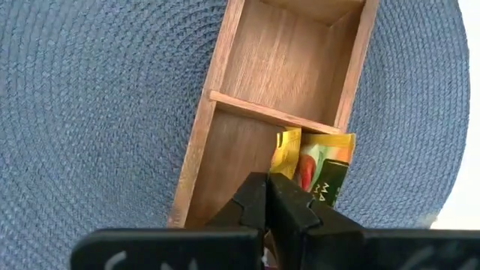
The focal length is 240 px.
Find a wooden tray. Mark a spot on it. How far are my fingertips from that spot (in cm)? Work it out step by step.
Where the fingertips would meet: at (264, 177), depth ≈ 10.9 cm
Wooden tray: at (287, 62), depth ≈ 15.0 cm
Forward = object depth − fingertip depth = 15.0 − 10.9 = 4.1 cm
Right of the fingertips ≈ 1.8 cm
Down from the fingertips ≈ -6.4 cm
Distance = √(forward² + right² + down²) = √(4.1² + 1.8² + (-6.4)²) = 7.8 cm
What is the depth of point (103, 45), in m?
0.154
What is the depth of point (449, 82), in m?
0.192
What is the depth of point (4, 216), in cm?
14.8
